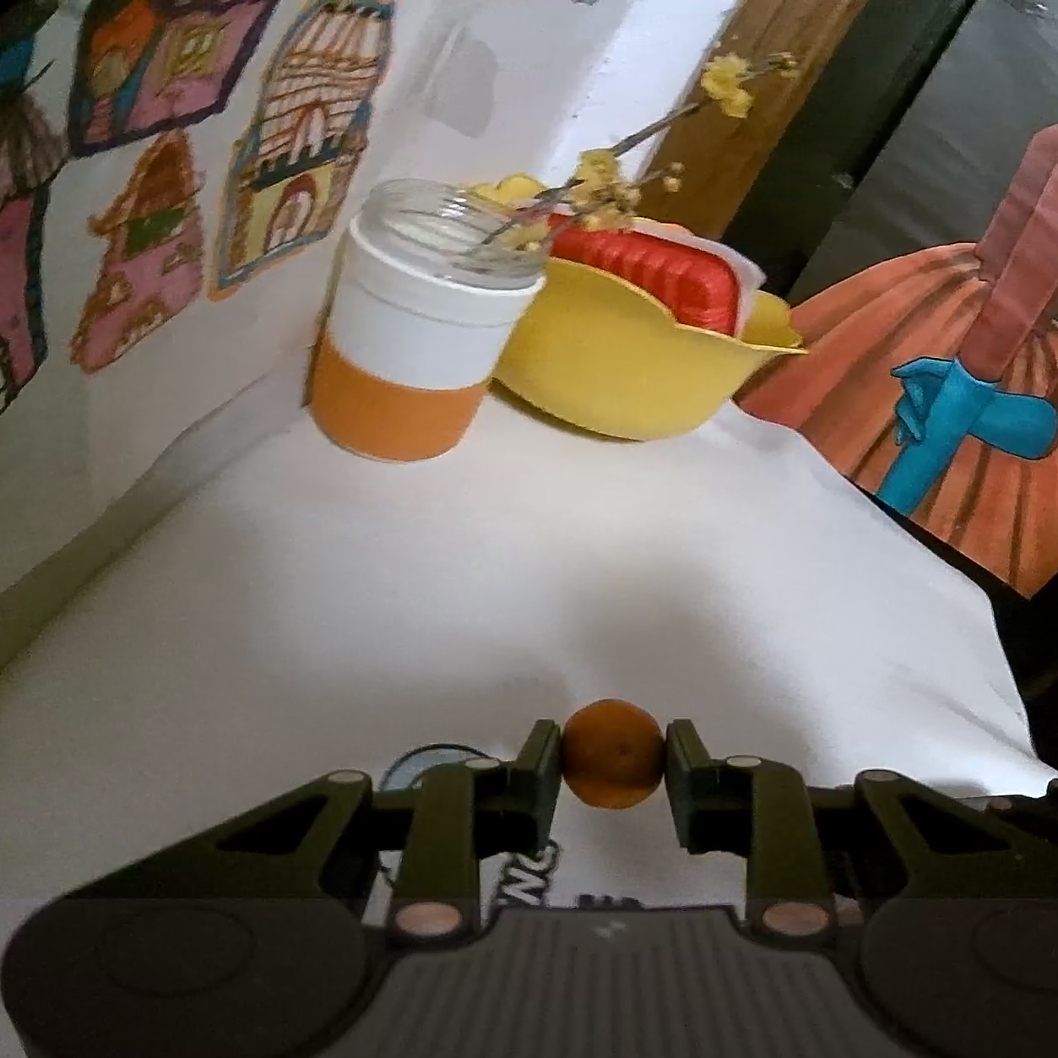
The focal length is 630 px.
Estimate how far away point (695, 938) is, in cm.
5.6
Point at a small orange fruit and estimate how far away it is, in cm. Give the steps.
Location: (613, 756)
Opposite edges: (613, 699), (613, 808)
Span in pixels = 808 - 699 = 109 px
True span ≈ 2.7 cm
Distance from the camera = focal length · true span / span in pixels = 630 · 2.7 / 109 = 15.6 cm
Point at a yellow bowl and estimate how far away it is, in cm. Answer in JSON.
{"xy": [599, 352], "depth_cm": 28.5}
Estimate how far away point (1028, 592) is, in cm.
82.9
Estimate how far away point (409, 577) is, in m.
0.224
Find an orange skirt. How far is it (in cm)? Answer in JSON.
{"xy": [1021, 516], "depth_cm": 75.2}
